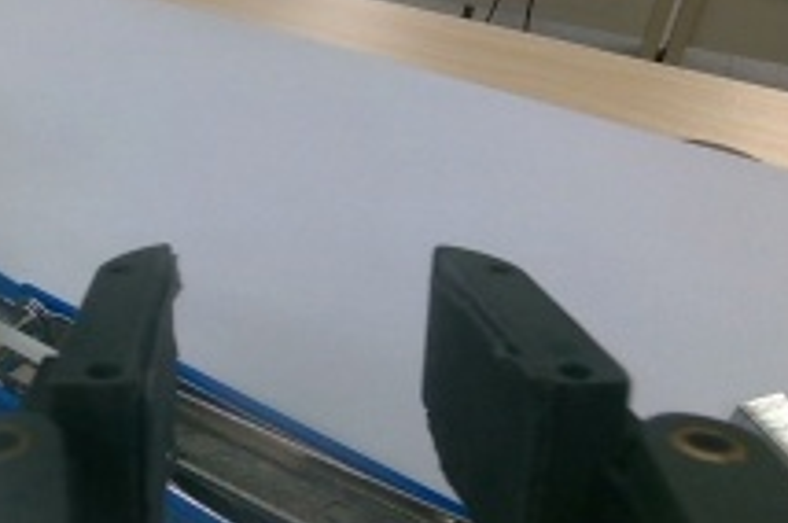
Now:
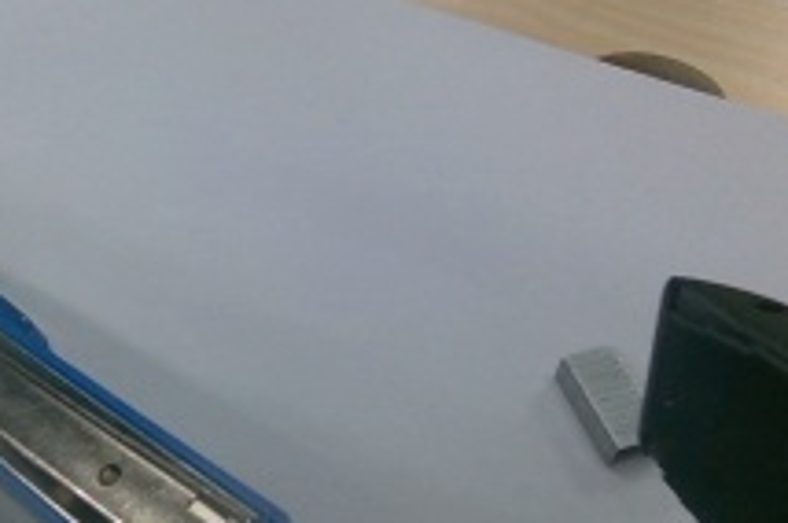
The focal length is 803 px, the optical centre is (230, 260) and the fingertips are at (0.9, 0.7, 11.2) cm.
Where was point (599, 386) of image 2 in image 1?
[786, 434]
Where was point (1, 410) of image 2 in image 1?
[189, 449]
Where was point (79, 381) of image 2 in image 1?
[260, 411]
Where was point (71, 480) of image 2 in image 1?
[299, 519]
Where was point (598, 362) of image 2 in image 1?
[777, 410]
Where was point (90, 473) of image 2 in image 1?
[314, 512]
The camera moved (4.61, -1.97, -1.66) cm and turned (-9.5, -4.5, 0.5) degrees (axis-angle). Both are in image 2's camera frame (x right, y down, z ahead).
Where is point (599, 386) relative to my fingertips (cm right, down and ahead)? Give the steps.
In image 1: (786, 434)
Lens distortion: small
Without the rotation = (786, 434) rotated by (9.5, 4.5, -0.5) degrees = (872, 299)
Parallax in x = 872 - 599 = 273 px
Pixels from centre = 872 - 230 = 642 px
Depth = (focal length * move right - pixels from centre * move ahead) / parallax = (803 * 4.61 - 642 * (-1.66)) / 273 = (3701.83 - (-1065.72)) / 273 = 4767.55 / 273 = 17.5 cm
Right of the camera = (x - centre x) * depth / focal length = (599 - 230) * 17.5 / 803 = 8.0 cm
Down from the camera = (y - centre y) * depth / focal length = (386 - 260) * 17.5 / 803 = 2.7 cm
From the fingertips = (right, down, depth) - fingertips = (8.0, 2.7, 17.5) - (0.9, 0.7, 11.2) = (7.1, 2.0, 6.3) cm
Between the fingers? no
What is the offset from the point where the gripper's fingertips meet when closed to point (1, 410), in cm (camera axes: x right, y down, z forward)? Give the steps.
In image 1: (189, 449)
Lens distortion: small
Without the rotation = (189, 449) rotated by (9.5, 4.5, -0.5) degrees = (254, 312)
Parallax in x = 254 - 1 = 253 px
Pixels from centre = 254 - 230 = 24 px
Depth = (focal length * move right - pixels from centre * move ahead) / parallax = (803 * 4.61 - 24 * (-1.66)) / 253 = (3701.83 - (-39.84)) / 253 = 3741.67 / 253 = 14.8 cm
Right of the camera = (x - centre x) * depth / focal length = (1 - 230) * 14.8 / 803 = -4.2 cm
Down from the camera = (y - centre y) * depth / focal length = (410 - 260) * 14.8 / 803 = 2.8 cm
From the fingertips = (right, down, depth) - fingertips = (-4.2, 2.8, 14.8) - (0.9, 0.7, 11.2) = (-5.1, 2.1, 3.6) cm
Between the fingers? no
